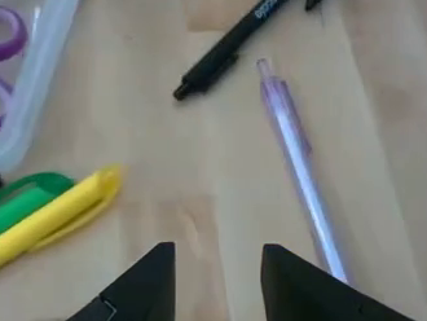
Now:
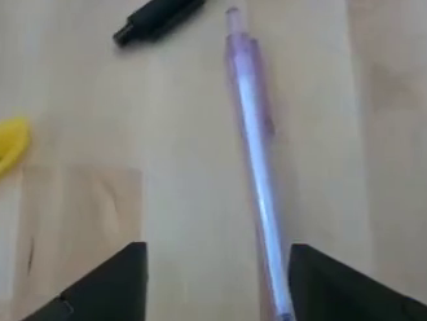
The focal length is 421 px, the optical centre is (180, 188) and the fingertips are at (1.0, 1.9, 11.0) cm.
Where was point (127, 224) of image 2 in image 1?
[207, 240]
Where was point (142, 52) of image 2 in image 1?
[196, 102]
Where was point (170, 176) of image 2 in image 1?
[235, 197]
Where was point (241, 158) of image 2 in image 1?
[289, 175]
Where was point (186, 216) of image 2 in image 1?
[253, 228]
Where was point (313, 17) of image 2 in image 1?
[325, 57]
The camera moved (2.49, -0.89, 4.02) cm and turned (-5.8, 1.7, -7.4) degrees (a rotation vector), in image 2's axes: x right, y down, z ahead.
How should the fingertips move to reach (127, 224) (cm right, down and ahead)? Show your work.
Match in image 1: (207, 240)
Lens distortion: small
With the camera's turn undone = (207, 240) rotated by (5.8, -1.7, 7.4) degrees = (190, 199)
Disparity in x = 190 - 127 = 63 px
Pixels from centre = 190 - 180 = 10 px
Depth = (focal length · move right - pixels from centre · move ahead) / disparity = (421 · 2.49 - 10 · 4.02) / 63 = (1048.29 - 40.2) / 63 = 1008.09 / 63 = 16.0 cm
Right of the camera = (x - centre x) · depth / focal length = (127 - 180) · 16.0 / 421 = -2.0 cm
Down from the camera = (y - centre y) · depth / focal length = (224 - 188) · 16.0 / 421 = 1.4 cm
Offset = (right, down, depth) - fingertips = (-2.0, 1.4, 16.0) - (1.0, 1.9, 11.0) = (-3.0, -0.5, 5.0) cm
Between the fingers? no
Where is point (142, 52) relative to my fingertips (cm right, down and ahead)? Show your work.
Match in image 1: (196, 102)
Lens distortion: small
With the camera's turn undone = (196, 102) rotated by (5.8, -1.7, 7.4) degrees = (198, 59)
Disparity in x = 198 - 142 = 56 px
Pixels from centre = 198 - 180 = 18 px
Depth = (focal length · move right - pixels from centre · move ahead) / disparity = (421 · 2.49 - 18 · 4.02) / 56 = (1048.29 - 72.36) / 56 = 975.93 / 56 = 17.4 cm
Right of the camera = (x - centre x) · depth / focal length = (142 - 180) · 17.4 / 421 = -1.6 cm
Down from the camera = (y - centre y) · depth / focal length = (52 - 188) · 17.4 / 421 = -5.6 cm
Offset = (right, down, depth) - fingertips = (-1.6, -5.6, 17.4) - (1.0, 1.9, 11.0) = (-2.6, -7.5, 6.4) cm
Between the fingers? no
